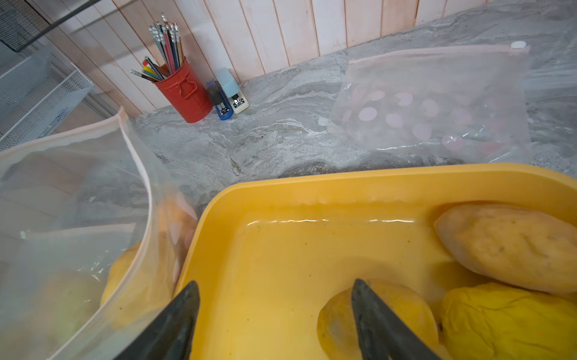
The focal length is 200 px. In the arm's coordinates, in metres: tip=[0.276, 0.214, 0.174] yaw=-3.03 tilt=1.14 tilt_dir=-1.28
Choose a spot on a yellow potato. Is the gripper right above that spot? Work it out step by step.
Yellow potato: pixel (337, 324)
Going straight down, the gripper lands at: (323, 314)
Error right in the image ≈ 0.012 m
Error up in the image ≈ -0.007 m
Image right, in the arm's axes = (cos(yaw), sin(yaw)) = (cos(-3.03), sin(-3.03)) = (-0.994, -0.111)
Image up, in the arm's axes = (-sin(yaw), cos(yaw)) = (0.111, -0.994)
Move = error right · image right + error up · image up = 0.012 · (-0.994, -0.111) + (-0.007) · (0.111, -0.994) = (-0.013, 0.006) m
Target = tip + move = (0.276, 0.214) + (-0.013, 0.006) = (0.263, 0.220) m
Distance to move = √((-0.013)² + 0.006²) = 0.014 m
Lined up (within 0.02 m)? 0.014 < 0.02, so yes
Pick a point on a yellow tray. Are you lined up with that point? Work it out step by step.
Yellow tray: pixel (374, 184)
Going straight down, the gripper lands at: (323, 314)
Error right in the image ≈ 0.071 m
Error up in the image ≈ 0.111 m
Image right, in the arm's axes = (cos(yaw), sin(yaw)) = (cos(-3.03), sin(-3.03)) = (-0.994, -0.111)
Image up, in the arm's axes = (-sin(yaw), cos(yaw)) = (0.111, -0.994)
Move = error right · image right + error up · image up = 0.071 · (-0.994, -0.111) + 0.111 · (0.111, -0.994) = (-0.058, -0.118) m
Target = tip + move = (0.276, 0.214) + (-0.058, -0.118) = (0.218, 0.096) m
Distance to move = √((-0.058)² + (-0.118)²) = 0.131 m
Lined up (within 0.02 m)? 0.131 ≥ 0.02, so no
